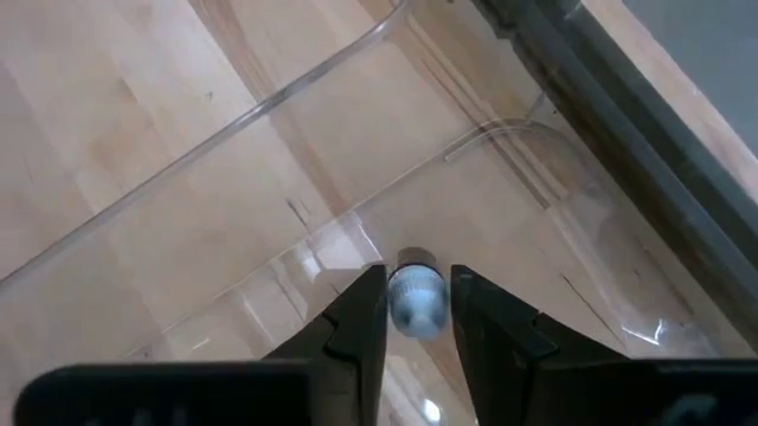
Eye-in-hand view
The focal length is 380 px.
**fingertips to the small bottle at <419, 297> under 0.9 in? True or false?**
true

